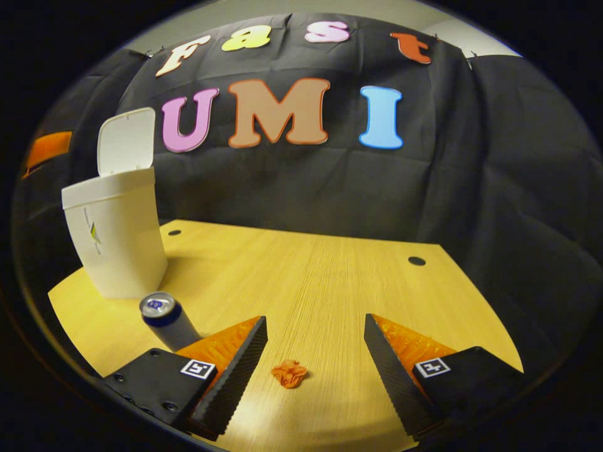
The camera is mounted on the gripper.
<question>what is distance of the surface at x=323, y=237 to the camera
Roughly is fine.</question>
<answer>0.71 metres</answer>
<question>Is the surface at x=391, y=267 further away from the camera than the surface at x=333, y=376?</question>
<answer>yes</answer>
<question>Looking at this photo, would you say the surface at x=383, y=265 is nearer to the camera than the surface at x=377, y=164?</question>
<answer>yes</answer>
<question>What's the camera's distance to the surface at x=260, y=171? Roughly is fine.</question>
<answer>0.72 metres</answer>
